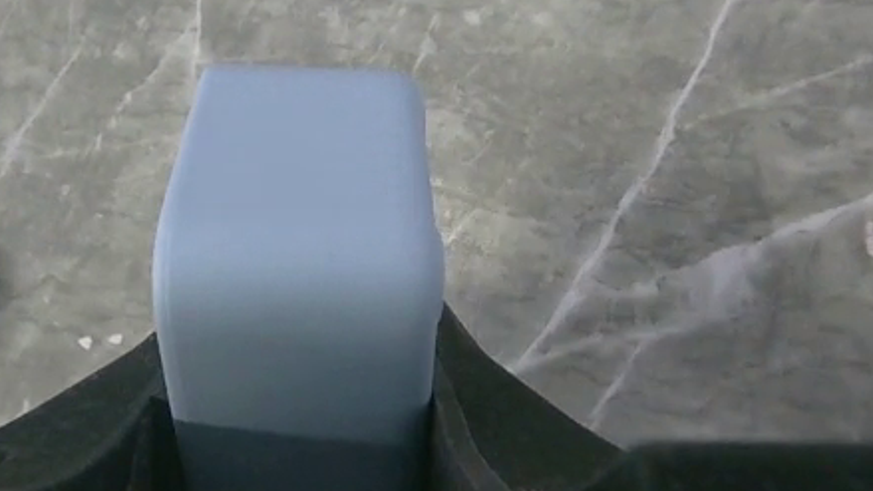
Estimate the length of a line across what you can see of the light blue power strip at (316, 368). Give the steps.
Real size ≈ 2.7 cm
Edge pixels: (164, 368), (432, 368)
Size in the image = 432 - 164 = 268 px
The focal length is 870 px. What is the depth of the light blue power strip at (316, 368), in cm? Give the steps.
Distance from the camera = focal length * real size / size in the image = 870 * 2.7 / 268 = 8.8 cm
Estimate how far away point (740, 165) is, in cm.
19.6
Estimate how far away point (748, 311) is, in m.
0.193
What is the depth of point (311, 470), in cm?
9.4
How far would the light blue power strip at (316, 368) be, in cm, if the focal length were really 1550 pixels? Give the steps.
Distance from the camera = focal length * real size / size in the image = 1550 * 2.7 / 268 = 15.6 cm
